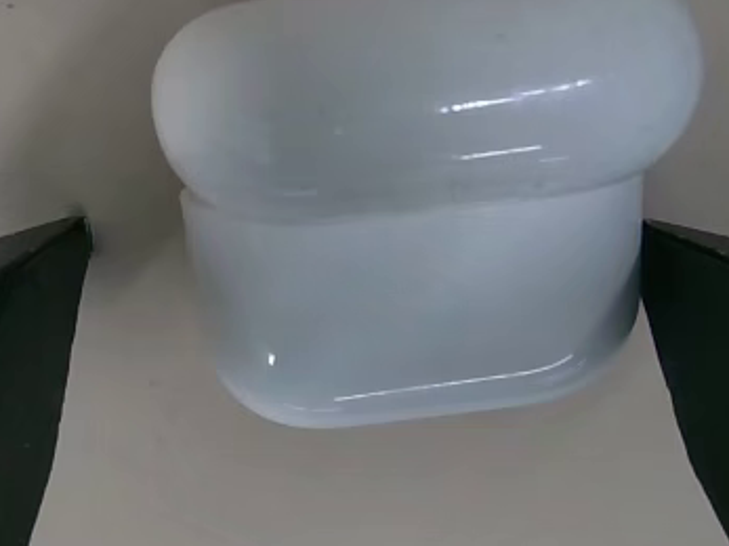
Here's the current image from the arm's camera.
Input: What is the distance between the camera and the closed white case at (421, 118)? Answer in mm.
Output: Close to 72 mm.
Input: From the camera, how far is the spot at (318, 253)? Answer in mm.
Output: Around 84 mm.
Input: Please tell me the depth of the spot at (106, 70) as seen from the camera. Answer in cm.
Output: It's about 8.8 cm away.
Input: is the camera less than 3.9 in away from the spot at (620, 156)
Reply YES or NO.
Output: YES
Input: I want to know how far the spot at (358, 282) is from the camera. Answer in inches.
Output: Approximately 3.3 in.
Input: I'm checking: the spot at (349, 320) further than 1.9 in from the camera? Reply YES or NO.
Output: YES
